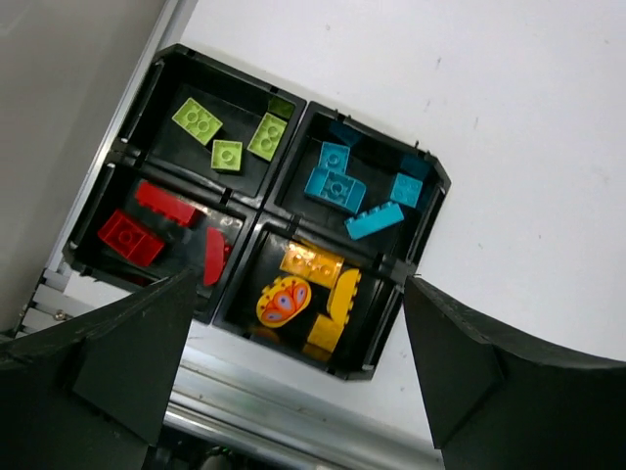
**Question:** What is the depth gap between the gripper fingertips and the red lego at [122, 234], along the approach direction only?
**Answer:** Approx. 6.7 inches

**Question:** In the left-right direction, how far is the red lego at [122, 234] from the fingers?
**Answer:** 7.6 inches to the left

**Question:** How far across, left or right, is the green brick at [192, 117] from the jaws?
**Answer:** 5.2 inches to the left

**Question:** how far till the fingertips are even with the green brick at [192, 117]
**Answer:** Approx. 11.6 inches

